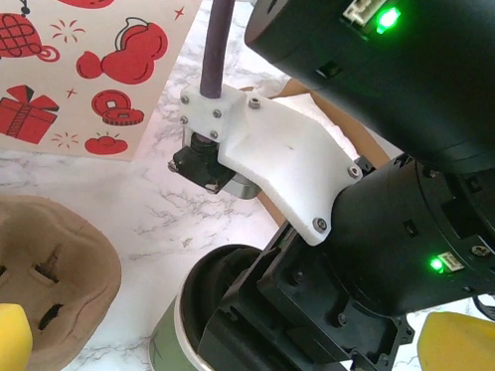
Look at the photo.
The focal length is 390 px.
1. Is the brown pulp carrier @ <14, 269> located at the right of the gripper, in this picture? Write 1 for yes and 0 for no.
0
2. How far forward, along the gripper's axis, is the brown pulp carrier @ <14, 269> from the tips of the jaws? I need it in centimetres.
14.8 cm
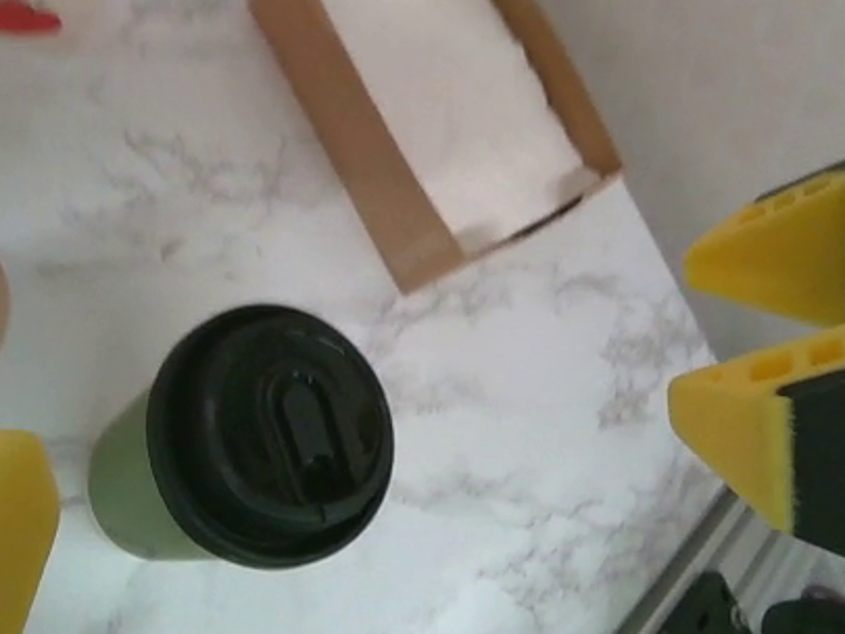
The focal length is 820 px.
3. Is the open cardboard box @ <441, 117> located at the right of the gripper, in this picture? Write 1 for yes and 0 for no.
0
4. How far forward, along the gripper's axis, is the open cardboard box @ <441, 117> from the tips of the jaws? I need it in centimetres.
42.7 cm
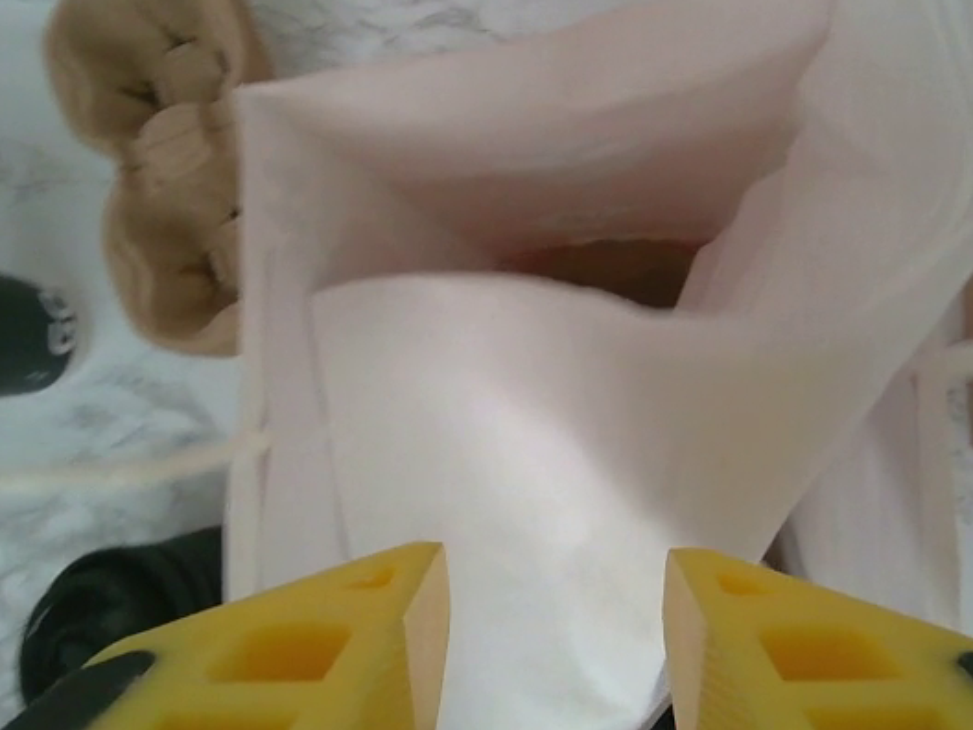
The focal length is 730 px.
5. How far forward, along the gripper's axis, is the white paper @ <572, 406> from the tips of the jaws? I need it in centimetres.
5.1 cm
